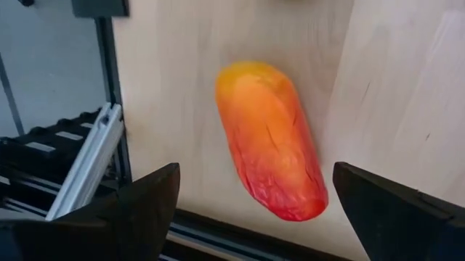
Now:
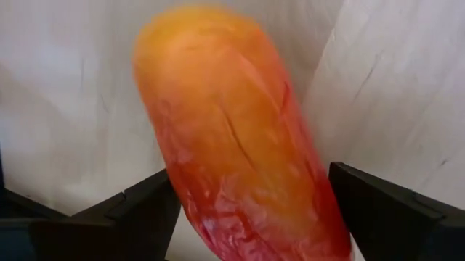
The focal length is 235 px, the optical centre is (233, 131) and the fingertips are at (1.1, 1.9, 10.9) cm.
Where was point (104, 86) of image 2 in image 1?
[198, 118]
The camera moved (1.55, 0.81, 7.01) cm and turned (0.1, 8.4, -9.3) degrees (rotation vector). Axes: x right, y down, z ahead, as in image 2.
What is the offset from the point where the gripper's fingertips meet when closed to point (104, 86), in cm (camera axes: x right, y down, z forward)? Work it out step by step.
Match in image 1: (198, 118)
Lens distortion: small
Without the rotation = (198, 118) rotated by (-0.1, -8.4, 9.3) degrees = (165, 109)
Shift in x = 165 - 104 = 61 px
Pixels from centre = 165 - 233 = -68 px
Depth = (focal length · move right - pixels from centre · move ahead) / shift = (235 · 1.55 - (-68) · 7.01) / 61 = (364.25 - (-476.68)) / 61 = 840.93 / 61 = 13.8 cm
Right of the camera = (x - centre x) · depth / focal length = (104 - 233) · 13.8 / 235 = -7.6 cm
Down from the camera = (y - centre y) · depth / focal length = (86 - 131) · 13.8 / 235 = -2.6 cm
From the fingertips = (right, down, depth) - fingertips = (-7.6, -2.6, 13.8) - (1.1, 1.9, 10.9) = (-8.7, -4.5, 2.9) cm
Would closing now pinch that exact spot? no
